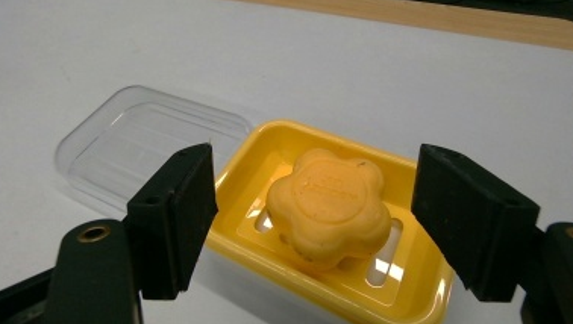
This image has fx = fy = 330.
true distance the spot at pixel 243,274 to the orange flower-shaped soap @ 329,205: 0.070 metres
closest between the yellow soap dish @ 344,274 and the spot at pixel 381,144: the yellow soap dish @ 344,274
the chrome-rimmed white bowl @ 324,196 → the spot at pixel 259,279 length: no chrome-rimmed white bowl in this image
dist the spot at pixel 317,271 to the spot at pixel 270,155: 0.081 metres
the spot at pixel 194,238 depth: 0.082 metres
